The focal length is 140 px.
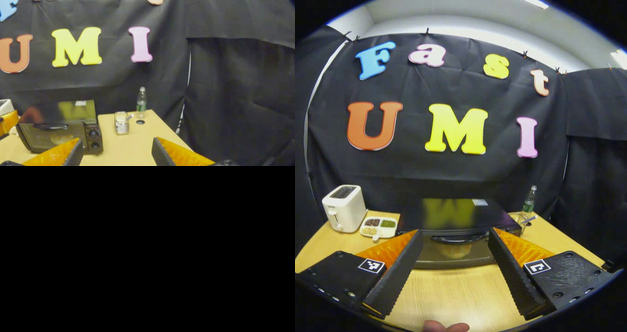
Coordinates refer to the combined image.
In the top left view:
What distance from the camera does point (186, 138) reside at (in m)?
1.27

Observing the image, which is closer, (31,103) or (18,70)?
(18,70)

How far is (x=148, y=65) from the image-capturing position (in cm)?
107.0

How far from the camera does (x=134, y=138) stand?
2.074 ft

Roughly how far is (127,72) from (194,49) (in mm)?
655

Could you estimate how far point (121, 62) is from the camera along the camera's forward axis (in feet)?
3.14

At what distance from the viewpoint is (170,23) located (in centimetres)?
110.1

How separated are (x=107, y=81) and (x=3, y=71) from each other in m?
0.79

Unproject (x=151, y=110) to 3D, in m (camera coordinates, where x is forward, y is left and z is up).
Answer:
(0.965, -0.034, -0.227)

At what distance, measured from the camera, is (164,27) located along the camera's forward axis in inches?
42.20

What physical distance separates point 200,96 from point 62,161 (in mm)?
1189

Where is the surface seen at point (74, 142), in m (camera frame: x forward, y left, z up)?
(0.115, 0.073, -0.072)

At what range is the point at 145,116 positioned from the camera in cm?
87.6

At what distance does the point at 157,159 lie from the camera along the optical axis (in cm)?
11.7

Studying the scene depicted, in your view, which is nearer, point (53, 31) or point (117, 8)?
point (53, 31)

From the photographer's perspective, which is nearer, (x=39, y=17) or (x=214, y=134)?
(x=39, y=17)

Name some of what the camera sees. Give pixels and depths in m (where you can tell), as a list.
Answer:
- plastic bottle (142, 99): 0.838 m
- glass jar (121, 122)
- oven (60, 130): 0.394 m

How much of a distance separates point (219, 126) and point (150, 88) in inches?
27.11
